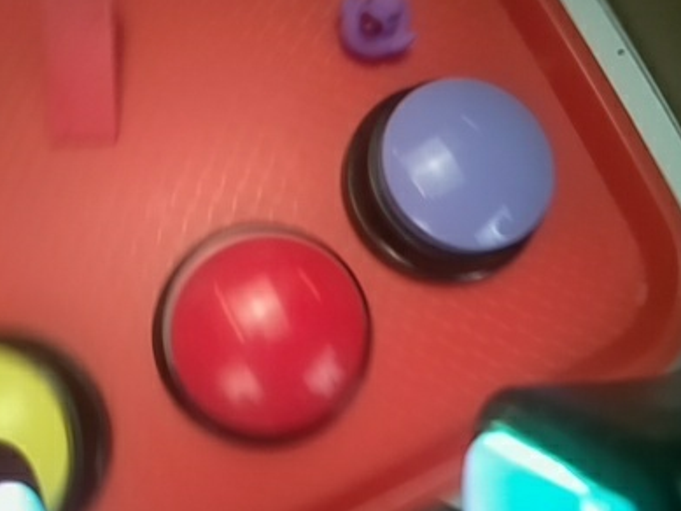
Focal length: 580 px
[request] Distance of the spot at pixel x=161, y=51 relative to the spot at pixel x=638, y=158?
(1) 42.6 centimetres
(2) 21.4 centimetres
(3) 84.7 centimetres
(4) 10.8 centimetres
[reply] 2
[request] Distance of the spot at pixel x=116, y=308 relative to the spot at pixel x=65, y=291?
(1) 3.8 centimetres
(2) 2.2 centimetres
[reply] 2
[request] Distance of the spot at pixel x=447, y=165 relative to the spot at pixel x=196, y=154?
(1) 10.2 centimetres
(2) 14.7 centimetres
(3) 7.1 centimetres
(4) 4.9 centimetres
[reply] 1
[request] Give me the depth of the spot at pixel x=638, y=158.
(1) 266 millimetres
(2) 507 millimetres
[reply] 1
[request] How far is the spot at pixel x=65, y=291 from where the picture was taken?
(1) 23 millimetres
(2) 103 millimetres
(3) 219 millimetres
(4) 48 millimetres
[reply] 3
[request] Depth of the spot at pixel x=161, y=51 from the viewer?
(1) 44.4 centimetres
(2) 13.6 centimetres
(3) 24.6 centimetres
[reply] 3
